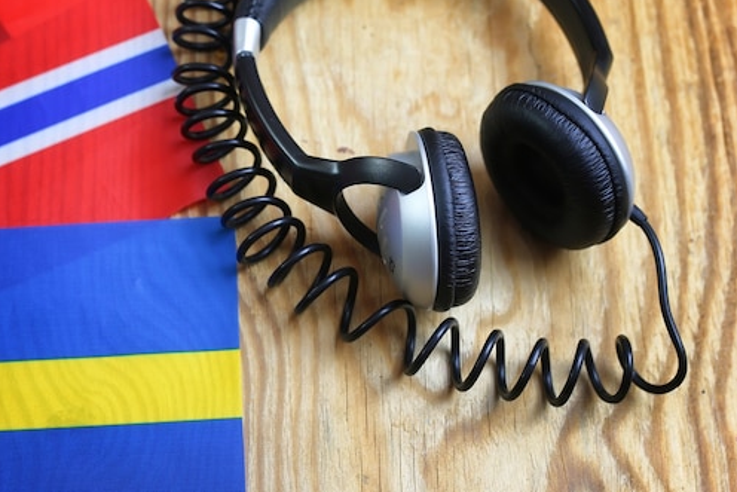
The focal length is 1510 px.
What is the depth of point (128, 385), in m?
0.65
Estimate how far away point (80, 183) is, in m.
0.68
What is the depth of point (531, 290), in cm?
67.1
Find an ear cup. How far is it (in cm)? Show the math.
Position in the image: (433, 226)
Endpoints: (433, 131), (433, 306)
Size in the image = 306 - 131 = 175 px
Actual size ~ 7.1 cm
Distance = focal length * actual size / size in the image = 1510 * 7.1 / 175 = 61.3 cm
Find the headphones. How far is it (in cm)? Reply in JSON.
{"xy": [434, 168], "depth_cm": 61.3}
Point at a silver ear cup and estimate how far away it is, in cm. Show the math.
Position in the image: (410, 232)
Endpoints: (409, 136), (413, 303)
Size in the image = sqrt((413 - 409)**2 + (303 - 136)**2) = 167 px
Actual size ~ 6.8 cm
Distance = focal length * actual size / size in the image = 1510 * 6.8 / 167 = 61.5 cm
